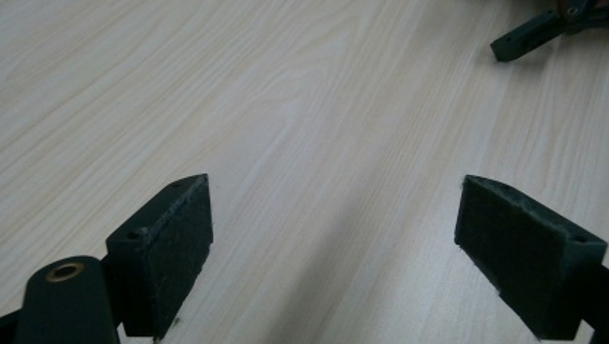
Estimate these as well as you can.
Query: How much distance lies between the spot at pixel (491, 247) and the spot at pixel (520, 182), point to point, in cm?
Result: 14
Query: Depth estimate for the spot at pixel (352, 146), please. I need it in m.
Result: 0.21
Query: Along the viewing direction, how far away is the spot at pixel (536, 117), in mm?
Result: 221
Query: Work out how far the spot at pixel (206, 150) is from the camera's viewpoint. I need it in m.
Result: 0.20
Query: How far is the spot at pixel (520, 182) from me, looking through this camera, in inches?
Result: 8
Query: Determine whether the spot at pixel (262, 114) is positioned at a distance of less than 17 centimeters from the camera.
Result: No
